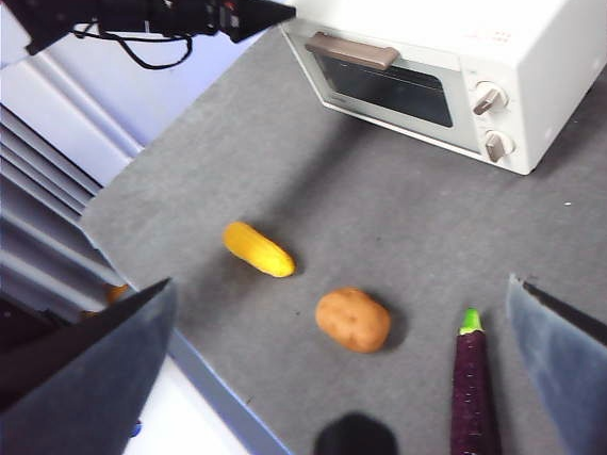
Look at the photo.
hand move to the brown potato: right: 0.6 cm / down: 23.9 cm / forward: 32.3 cm
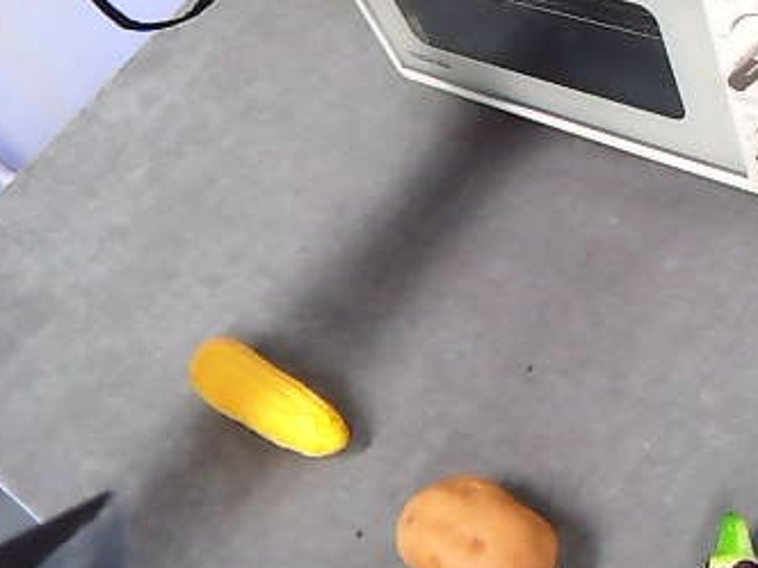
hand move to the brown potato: left: 1.3 cm / down: 21.7 cm / forward: 32.6 cm
